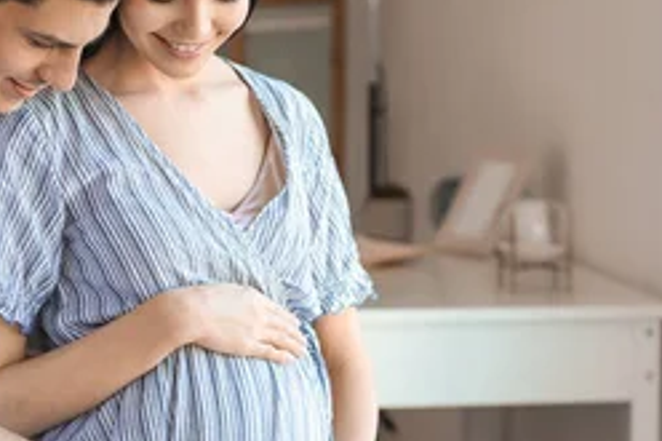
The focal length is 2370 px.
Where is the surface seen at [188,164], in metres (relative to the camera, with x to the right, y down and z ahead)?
(-0.14, -0.06, 2.32)

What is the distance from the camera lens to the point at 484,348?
11.4 ft

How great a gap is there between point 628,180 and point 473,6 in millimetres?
869

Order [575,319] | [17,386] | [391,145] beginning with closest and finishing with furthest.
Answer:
[17,386]
[575,319]
[391,145]

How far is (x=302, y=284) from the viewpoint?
2365mm

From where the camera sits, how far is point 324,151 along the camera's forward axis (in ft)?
8.06

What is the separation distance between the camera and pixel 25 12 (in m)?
2.01

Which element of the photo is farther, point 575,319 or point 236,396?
point 575,319

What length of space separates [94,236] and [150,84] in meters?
0.19

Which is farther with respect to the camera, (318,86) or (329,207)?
(318,86)

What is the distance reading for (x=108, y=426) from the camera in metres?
2.21

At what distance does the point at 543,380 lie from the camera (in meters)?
3.49

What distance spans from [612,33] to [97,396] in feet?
5.76

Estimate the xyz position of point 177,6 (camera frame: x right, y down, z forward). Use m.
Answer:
(-0.15, -0.21, 2.27)

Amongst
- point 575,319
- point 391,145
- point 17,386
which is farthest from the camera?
point 391,145

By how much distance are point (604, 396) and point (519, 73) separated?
0.88 meters

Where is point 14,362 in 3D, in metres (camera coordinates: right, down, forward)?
(-0.30, 0.13, 2.25)

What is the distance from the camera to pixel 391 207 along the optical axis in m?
4.55

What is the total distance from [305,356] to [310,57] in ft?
10.3

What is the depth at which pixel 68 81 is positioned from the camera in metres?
2.08

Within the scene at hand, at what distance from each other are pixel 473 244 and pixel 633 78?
447 millimetres

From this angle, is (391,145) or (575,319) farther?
(391,145)

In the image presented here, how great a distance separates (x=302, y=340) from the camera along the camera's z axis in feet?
7.65
